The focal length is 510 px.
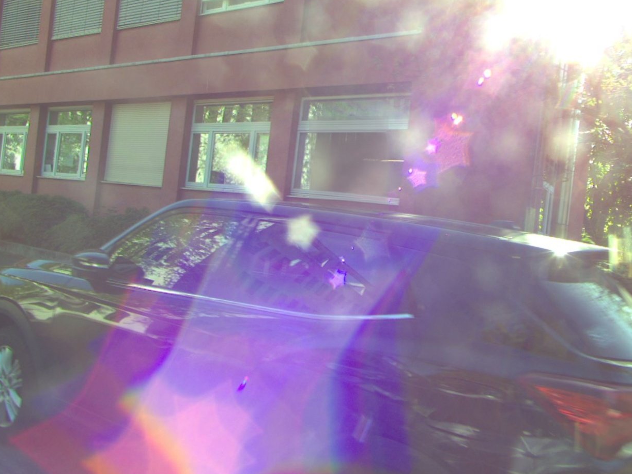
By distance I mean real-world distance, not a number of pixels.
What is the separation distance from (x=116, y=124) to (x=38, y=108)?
133 inches

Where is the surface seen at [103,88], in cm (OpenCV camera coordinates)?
(-514, -348, 1298)

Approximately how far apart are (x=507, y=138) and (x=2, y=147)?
595 inches

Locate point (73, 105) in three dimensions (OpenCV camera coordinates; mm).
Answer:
(-6386, -3341, 14158)

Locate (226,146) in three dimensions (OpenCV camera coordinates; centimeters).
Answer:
(-214, -212, 1264)

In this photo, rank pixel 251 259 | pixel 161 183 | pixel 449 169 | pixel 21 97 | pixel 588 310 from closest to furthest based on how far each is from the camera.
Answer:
1. pixel 588 310
2. pixel 251 259
3. pixel 449 169
4. pixel 161 183
5. pixel 21 97

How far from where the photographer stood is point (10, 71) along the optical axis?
16303 mm

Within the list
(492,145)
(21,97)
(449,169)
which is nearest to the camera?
(449,169)

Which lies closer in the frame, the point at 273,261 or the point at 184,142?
the point at 273,261

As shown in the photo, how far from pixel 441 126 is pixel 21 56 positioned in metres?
13.9

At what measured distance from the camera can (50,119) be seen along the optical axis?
50.2ft

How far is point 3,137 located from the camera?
16.6 metres

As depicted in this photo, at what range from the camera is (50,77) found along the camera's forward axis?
47.1ft

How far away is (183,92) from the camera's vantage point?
11.3m

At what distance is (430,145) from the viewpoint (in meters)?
7.88

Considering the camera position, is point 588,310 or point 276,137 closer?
point 588,310

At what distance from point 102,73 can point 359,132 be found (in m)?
7.48

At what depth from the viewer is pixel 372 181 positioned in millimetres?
8853

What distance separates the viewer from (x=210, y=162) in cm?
1129

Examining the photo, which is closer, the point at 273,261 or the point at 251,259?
the point at 251,259

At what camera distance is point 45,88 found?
572 inches

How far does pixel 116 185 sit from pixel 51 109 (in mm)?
3934

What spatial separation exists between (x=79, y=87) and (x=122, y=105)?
135cm
